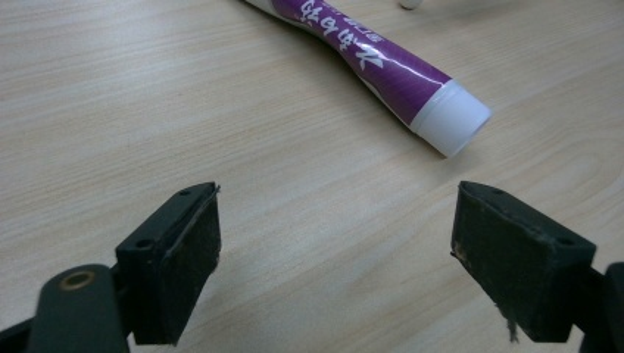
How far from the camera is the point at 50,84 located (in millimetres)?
149

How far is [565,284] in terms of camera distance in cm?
6.1

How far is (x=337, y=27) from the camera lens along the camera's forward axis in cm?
15.6

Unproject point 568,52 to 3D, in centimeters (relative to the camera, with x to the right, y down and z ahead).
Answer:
(17.8, -8.7, 22.0)

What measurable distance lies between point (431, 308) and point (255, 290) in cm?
6.5

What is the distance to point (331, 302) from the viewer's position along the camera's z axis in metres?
0.11

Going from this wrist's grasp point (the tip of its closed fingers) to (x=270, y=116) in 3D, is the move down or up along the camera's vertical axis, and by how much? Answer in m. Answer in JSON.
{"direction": "up", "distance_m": 0.037}

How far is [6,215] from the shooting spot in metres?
0.12

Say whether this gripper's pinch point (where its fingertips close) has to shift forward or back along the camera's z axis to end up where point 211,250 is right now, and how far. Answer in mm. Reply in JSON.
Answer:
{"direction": "back", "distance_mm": 24}

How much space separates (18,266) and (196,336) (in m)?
0.07

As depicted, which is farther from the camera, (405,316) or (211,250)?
(405,316)

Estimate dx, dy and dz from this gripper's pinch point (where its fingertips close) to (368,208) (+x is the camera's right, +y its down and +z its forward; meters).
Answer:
(0.014, 0.006, 0.023)

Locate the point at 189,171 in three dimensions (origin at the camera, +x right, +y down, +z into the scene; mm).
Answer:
(-52, -2, 134)

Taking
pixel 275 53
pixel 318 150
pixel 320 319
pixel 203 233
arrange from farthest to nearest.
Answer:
pixel 275 53 → pixel 318 150 → pixel 320 319 → pixel 203 233

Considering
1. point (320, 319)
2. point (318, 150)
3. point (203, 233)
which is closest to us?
point (203, 233)

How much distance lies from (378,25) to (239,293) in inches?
7.20

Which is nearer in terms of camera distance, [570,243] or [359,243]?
[570,243]

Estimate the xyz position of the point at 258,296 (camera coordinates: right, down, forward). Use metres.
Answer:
(-0.019, 0.042, 0.112)

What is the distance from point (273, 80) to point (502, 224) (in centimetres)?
13.1

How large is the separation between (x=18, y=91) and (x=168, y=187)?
8.8 centimetres

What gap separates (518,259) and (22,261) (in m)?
0.15

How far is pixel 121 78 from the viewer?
0.16 m

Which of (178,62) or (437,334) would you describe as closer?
(437,334)

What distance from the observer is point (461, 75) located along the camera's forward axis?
0.19 meters

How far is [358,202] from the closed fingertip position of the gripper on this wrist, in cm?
2.6

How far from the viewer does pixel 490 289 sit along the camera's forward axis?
3.11 inches

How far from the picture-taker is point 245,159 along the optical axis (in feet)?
0.46
